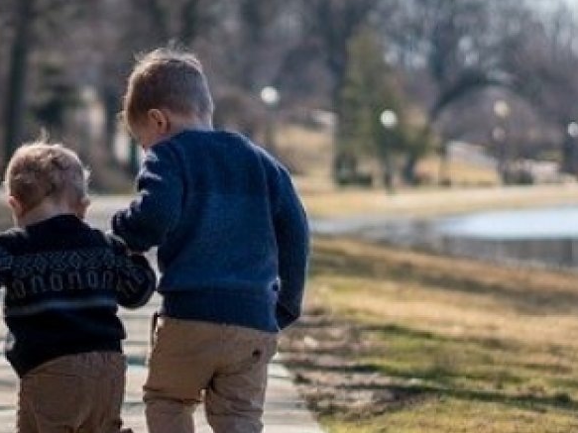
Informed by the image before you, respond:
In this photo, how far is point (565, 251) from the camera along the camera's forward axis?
40.4 m

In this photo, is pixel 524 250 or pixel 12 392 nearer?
pixel 12 392

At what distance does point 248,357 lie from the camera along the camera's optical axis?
6736mm

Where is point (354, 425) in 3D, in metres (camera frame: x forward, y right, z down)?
(10.03, 0.29, 0.93)

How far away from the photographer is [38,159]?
21.9 ft

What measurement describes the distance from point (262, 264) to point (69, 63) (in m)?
58.5

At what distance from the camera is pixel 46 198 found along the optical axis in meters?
6.68

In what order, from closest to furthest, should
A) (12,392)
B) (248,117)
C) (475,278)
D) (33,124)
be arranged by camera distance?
(12,392) < (475,278) < (33,124) < (248,117)

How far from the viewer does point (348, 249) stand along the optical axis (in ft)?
103

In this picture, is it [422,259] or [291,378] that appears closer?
[291,378]

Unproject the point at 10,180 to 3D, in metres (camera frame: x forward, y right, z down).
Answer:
(6.72, -0.83, -0.11)

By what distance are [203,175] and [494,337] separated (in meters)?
9.76

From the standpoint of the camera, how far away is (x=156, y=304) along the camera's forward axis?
17.3 meters

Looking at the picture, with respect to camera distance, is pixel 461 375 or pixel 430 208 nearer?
pixel 461 375

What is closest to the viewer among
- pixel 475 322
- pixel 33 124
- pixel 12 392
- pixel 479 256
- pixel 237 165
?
pixel 237 165

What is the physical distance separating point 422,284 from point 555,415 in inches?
538

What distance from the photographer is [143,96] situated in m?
6.79

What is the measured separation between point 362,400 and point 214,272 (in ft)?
14.5

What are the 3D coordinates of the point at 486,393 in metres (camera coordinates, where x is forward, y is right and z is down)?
(11.58, 1.01, 0.91)

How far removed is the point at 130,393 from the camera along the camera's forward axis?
11.3 metres

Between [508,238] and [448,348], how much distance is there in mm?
31292

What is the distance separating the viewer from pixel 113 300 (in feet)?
22.0

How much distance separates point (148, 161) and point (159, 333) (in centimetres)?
52
